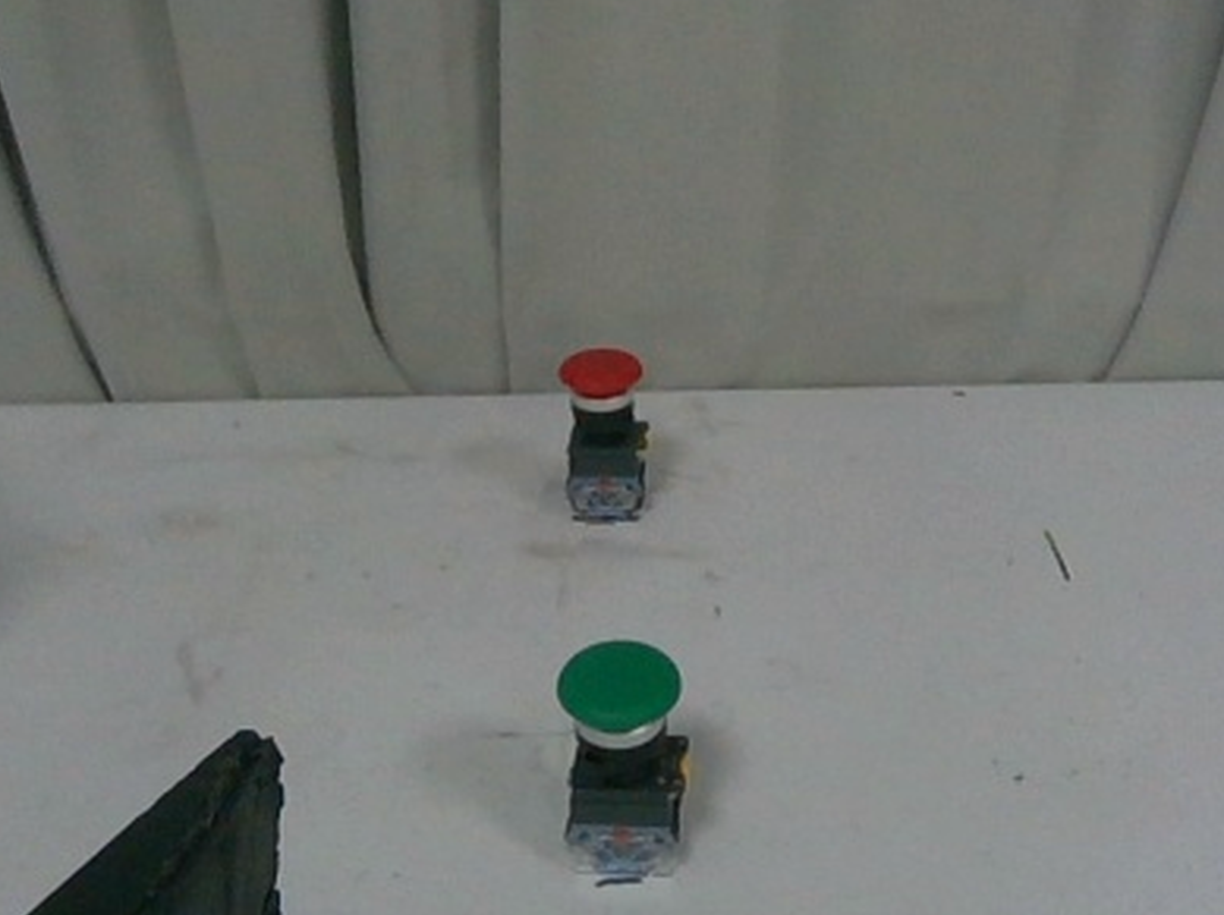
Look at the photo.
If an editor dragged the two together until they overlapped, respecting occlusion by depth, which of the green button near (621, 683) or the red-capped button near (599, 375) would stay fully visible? The green button.
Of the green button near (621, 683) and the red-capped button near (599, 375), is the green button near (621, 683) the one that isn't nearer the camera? No.
